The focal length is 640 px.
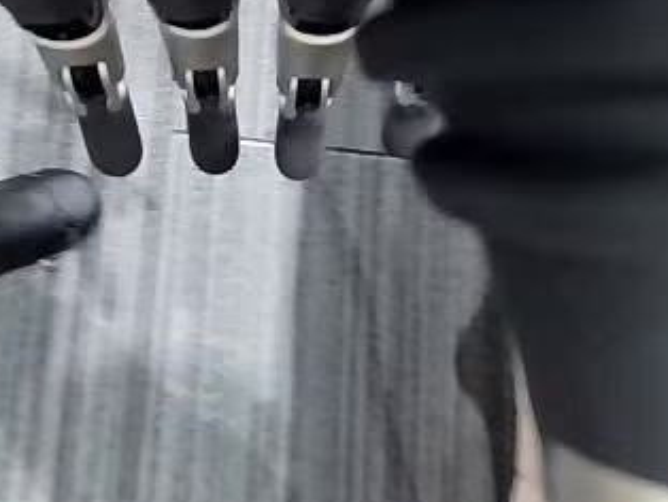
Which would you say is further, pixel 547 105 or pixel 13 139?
pixel 13 139

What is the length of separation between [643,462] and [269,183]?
0.491 m

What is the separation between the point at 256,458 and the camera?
53.0 cm

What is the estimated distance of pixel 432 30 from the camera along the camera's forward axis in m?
0.062

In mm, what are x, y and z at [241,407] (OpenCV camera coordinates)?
(-77, 128, 530)

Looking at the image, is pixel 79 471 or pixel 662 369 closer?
pixel 662 369

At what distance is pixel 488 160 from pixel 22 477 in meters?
0.523

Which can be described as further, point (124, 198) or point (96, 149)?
point (124, 198)

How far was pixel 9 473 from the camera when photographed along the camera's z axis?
0.480 metres

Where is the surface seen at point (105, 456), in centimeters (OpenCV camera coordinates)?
(-18.2, 16.3, 50.0)

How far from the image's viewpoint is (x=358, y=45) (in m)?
0.077

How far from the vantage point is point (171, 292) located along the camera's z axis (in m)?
0.522

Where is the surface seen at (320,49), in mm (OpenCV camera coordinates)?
(-3, -44, 140)

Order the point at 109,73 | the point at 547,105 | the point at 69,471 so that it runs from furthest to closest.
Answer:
the point at 69,471 → the point at 109,73 → the point at 547,105

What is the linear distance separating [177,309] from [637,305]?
48.7 centimetres

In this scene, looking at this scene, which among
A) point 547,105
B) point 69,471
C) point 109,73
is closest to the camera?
point 547,105

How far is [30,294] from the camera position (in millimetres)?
492

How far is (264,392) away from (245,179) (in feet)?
0.586

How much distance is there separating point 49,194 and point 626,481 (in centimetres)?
48.1

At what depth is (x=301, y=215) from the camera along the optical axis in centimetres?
55.1

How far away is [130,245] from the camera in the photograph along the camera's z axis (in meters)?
0.515

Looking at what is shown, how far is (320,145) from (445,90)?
4.55 inches

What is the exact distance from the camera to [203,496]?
51.7cm
